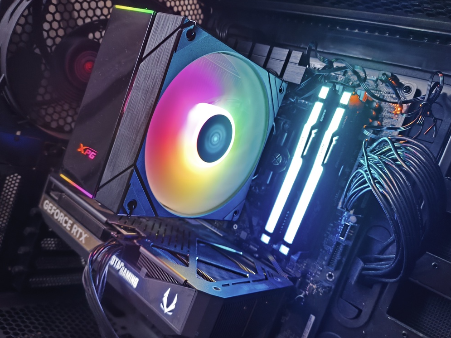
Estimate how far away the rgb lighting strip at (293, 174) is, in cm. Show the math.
Opposite edges: (319, 101), (269, 232)
Real size ≈ 10.8 cm
Size in pixels = √((319 - 269)² + (232 - 101)²) = 140 px
Focal length ≈ 380 px
Distance = focal length · real size / size in pixels = 380 · 10.8 / 140 = 29.3 cm
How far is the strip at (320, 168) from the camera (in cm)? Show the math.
Opposite edges: (347, 91), (288, 244)
Real size ≈ 12.1 cm
Size in pixels = √((347 - 288)² + (244 - 91)²) = 164 px
Distance = focal length · real size / size in pixels = 380 · 12.1 / 164 = 28.0 cm
